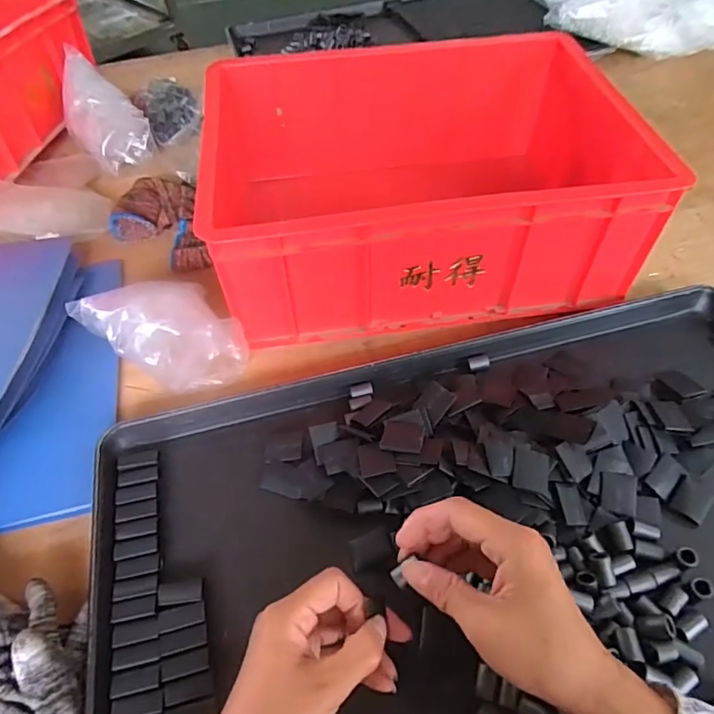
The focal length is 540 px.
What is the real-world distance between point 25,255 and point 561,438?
23.16 inches

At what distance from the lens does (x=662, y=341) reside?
0.52m

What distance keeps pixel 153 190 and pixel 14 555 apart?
0.45m

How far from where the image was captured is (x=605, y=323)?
53.0 centimetres

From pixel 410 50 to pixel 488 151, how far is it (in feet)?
0.55

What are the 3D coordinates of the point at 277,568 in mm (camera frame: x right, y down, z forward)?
(-60, 159, 397)

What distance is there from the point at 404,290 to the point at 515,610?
0.29 meters

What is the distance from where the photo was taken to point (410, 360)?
0.49 meters

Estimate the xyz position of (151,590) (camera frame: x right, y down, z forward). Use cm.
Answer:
(-14.8, 16.8, 38.1)

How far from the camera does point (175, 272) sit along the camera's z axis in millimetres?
620

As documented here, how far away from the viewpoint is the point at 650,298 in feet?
1.75

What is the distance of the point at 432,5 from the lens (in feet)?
3.54

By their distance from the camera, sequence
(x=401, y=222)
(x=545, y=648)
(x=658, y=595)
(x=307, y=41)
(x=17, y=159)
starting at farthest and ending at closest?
(x=307, y=41), (x=17, y=159), (x=401, y=222), (x=658, y=595), (x=545, y=648)

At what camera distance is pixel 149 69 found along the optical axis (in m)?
1.03

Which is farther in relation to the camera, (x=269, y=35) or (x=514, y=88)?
(x=269, y=35)

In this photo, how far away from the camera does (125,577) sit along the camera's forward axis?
0.39m

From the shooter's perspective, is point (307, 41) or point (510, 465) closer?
point (510, 465)

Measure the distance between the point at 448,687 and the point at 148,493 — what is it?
26.5 cm

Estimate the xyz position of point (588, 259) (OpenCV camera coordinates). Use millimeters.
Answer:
(212, -89, 493)

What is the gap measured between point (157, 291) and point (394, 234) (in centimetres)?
23.6

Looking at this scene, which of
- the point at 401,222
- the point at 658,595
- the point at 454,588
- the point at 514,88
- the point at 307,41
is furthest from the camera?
the point at 307,41

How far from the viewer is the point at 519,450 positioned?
0.41 metres
